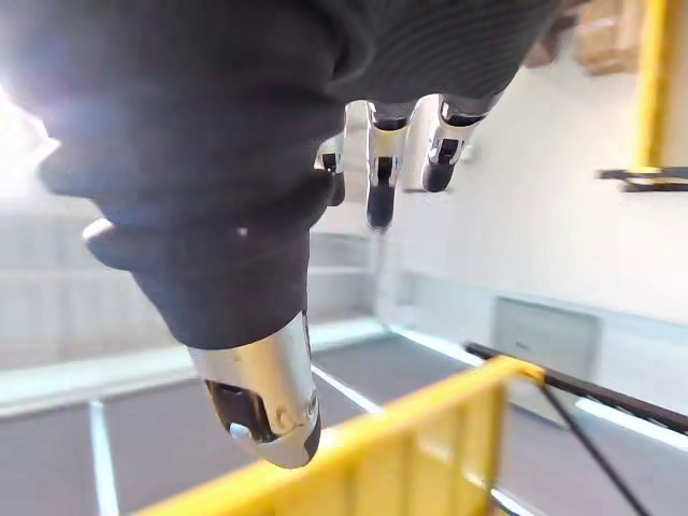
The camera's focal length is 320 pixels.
the point at [490, 55] camera distance ... 66mm
the point at [521, 37] camera range ... 64mm
Euclidean distance the point at [245, 364] to the point at [304, 254] ... 23mm
the point at [432, 57] depth estimate ... 63mm
d(the point at [521, 37], the point at [489, 68]) ... 8mm
the point at [489, 68] depth estimate ... 71mm
the point at [245, 364] z-depth ... 61mm
the point at [304, 254] depth estimate ... 64mm
